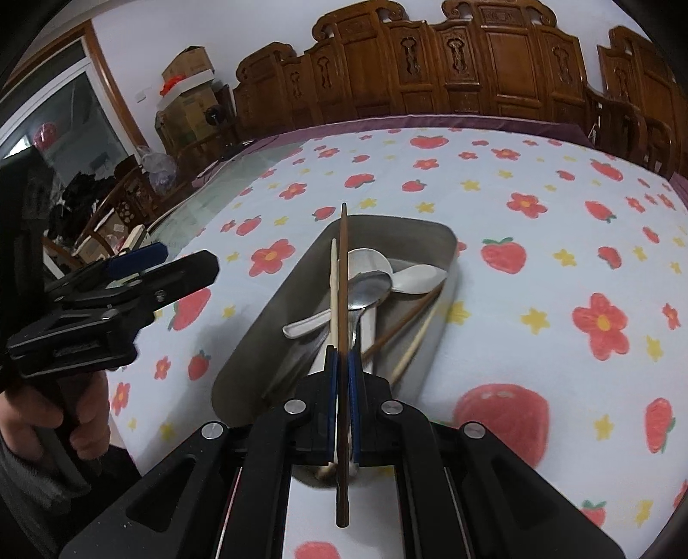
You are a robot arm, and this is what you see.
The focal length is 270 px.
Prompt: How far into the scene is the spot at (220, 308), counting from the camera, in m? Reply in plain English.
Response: The spot at (220, 308) has a depth from the camera of 0.305 meters.

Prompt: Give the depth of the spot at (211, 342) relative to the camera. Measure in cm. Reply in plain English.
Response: From the lens, the spot at (211, 342) is about 27.2 centimeters away.

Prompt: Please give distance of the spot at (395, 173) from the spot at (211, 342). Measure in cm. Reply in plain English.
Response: The actual distance between the spot at (395, 173) and the spot at (211, 342) is close to 36.2 centimeters.

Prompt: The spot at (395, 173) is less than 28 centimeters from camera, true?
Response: No.

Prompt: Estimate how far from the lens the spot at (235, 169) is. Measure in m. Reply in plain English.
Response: Relative to the camera, the spot at (235, 169) sits at a depth of 0.756 meters.

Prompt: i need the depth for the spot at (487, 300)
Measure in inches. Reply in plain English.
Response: The estimated depth of the spot at (487, 300) from the camera is 8.1 inches.

